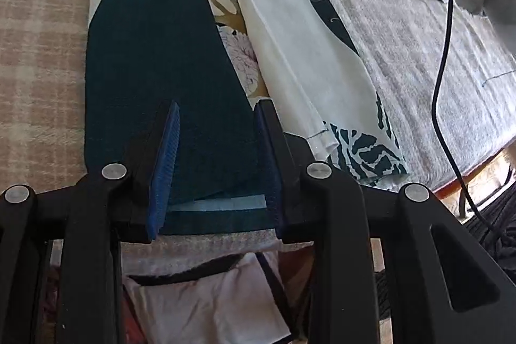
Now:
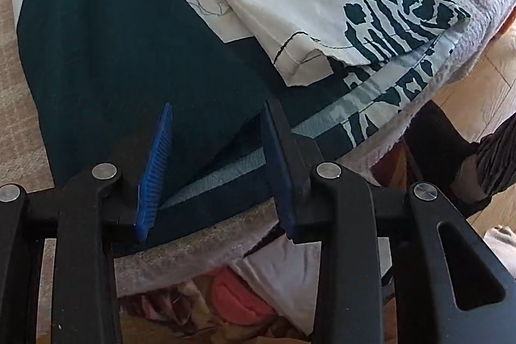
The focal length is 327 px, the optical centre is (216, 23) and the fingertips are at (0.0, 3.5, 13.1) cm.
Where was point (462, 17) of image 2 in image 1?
[397, 172]
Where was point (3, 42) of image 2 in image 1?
[71, 30]
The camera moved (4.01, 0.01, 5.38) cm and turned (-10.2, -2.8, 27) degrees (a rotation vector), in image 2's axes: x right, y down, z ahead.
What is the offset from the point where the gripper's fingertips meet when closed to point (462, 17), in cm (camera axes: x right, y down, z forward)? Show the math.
In image 1: (397, 172)
Lens distortion: too large to triangulate
Depth by eye ≈ 15.8 cm
Right of the camera ≈ 15.0 cm
Down from the camera ≈ -0.4 cm
Offset = (right, down, depth) - fingertips = (15.0, -0.4, 15.8) - (0.0, 3.5, 13.1) = (15.0, -3.9, 2.7) cm
Between the fingers? no
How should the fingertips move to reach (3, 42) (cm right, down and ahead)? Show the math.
In image 1: (71, 30)
Lens distortion: too large to triangulate
Depth by eye ≈ 16.6 cm
Right of the camera ≈ -12.8 cm
Down from the camera ≈ 1.1 cm
Offset = (right, down, depth) - fingertips = (-12.8, 1.1, 16.6) - (0.0, 3.5, 13.1) = (-12.8, -2.4, 3.5) cm
Between the fingers? no
